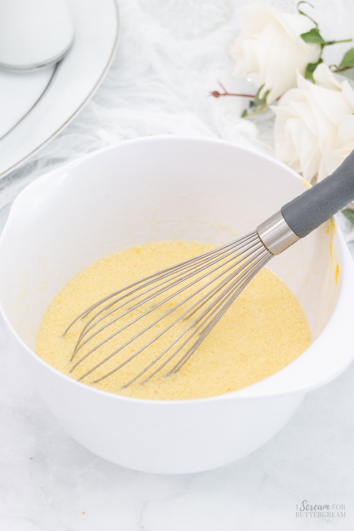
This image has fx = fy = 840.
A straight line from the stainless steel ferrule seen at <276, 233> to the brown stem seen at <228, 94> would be 26.7 cm long.
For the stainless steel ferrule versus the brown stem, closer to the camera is the stainless steel ferrule.
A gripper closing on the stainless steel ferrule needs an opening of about 2.0 cm.
